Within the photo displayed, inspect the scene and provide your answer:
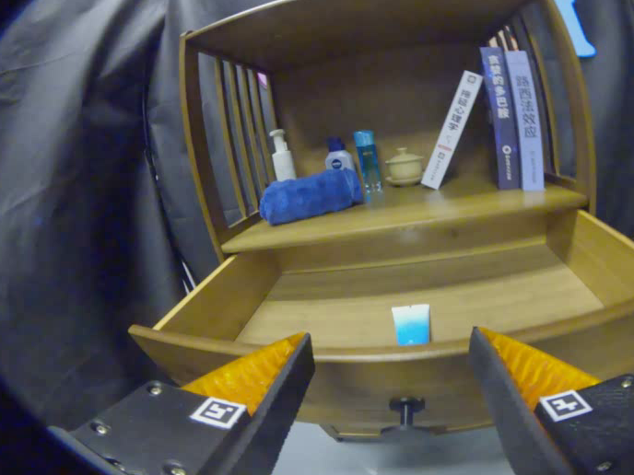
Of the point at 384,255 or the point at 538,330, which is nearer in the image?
the point at 538,330

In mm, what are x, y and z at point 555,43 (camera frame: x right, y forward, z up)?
(326, 247, 336)

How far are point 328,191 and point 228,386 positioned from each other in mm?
450

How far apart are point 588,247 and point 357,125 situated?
574mm

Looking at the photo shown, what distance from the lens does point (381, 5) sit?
0.34 metres

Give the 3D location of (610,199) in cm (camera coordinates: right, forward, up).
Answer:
(93.2, 62.5, 13.3)

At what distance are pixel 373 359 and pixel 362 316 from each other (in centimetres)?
24.5

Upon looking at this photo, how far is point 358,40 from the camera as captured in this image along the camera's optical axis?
19.95 inches

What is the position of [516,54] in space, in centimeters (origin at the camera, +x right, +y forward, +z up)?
(29.3, 31.4, 33.7)

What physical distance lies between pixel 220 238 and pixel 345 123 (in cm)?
43.1

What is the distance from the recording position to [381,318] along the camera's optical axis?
1.302ft

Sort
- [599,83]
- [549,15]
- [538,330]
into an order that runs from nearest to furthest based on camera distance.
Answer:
[538,330], [549,15], [599,83]

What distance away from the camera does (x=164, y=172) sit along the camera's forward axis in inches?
30.74

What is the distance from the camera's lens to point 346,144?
69.3 centimetres

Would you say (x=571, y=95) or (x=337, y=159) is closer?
(x=571, y=95)

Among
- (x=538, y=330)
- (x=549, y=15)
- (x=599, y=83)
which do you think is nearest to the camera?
(x=538, y=330)

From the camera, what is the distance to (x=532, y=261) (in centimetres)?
41.2

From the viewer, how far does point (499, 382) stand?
87 mm

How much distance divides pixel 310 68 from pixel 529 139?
21.27 inches

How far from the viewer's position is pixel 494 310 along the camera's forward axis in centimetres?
33.8

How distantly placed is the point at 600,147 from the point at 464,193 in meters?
0.62

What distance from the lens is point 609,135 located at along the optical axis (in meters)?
0.53

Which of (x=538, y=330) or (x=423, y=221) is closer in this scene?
(x=538, y=330)
